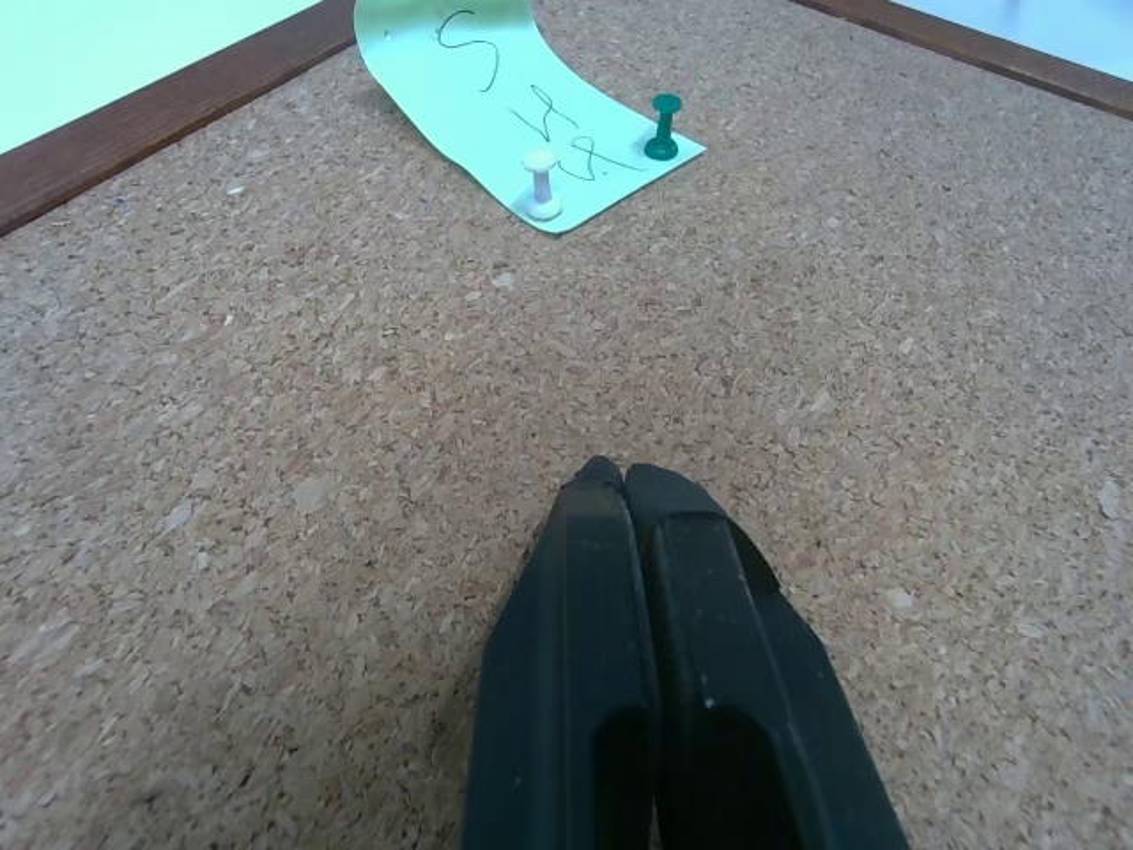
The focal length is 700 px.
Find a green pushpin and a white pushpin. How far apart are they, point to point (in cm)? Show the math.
Green pushpin: pixel (664, 130), depth ≈ 15.6 cm
White pushpin: pixel (540, 183), depth ≈ 13.9 cm
Offset in the image plane ≈ 3.3 cm
Depth offset = 15.6 - 13.9 = 1.7 cm
Distance = sqrt(offset in the image plane^2 + depth offset^2) = sqrt(3.3^2 + 1.7^2) = 3.7 cm
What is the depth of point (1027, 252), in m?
0.152
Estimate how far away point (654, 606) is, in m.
0.067
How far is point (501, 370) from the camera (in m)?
0.118
